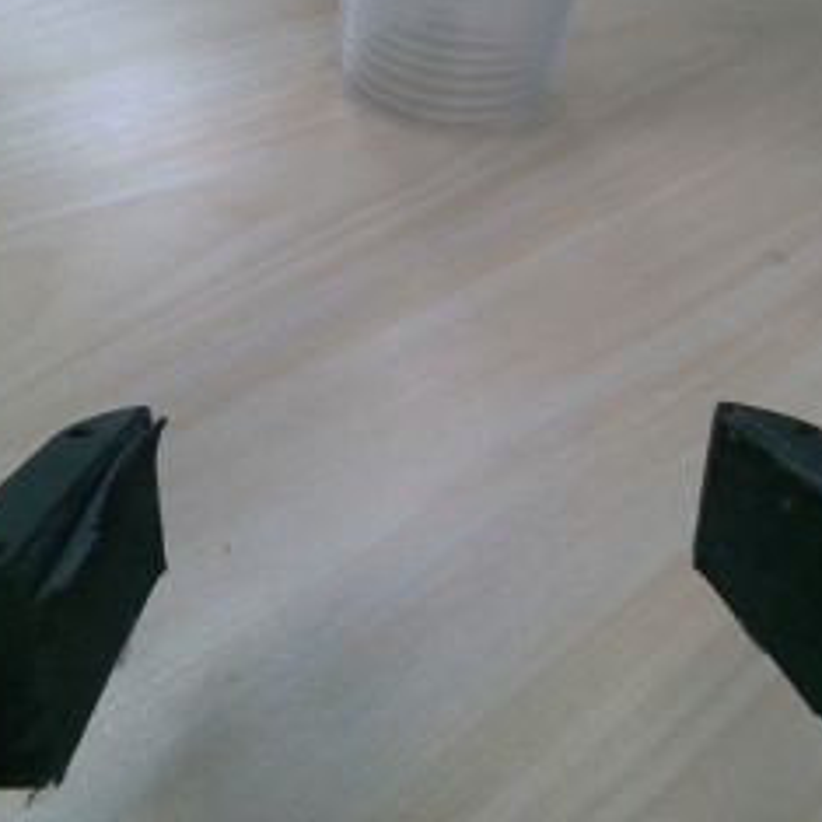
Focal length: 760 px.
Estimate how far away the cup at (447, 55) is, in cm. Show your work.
Actual size ≈ 6.6 cm
Edges: (341, 55), (554, 55)
Size in pixels = 554 - 341 = 213 px
Depth = focal length * actual size / size in pixels = 760 * 6.6 / 213 = 23.5 cm
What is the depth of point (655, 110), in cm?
25.5
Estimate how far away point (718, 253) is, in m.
0.216
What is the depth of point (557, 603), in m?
0.150
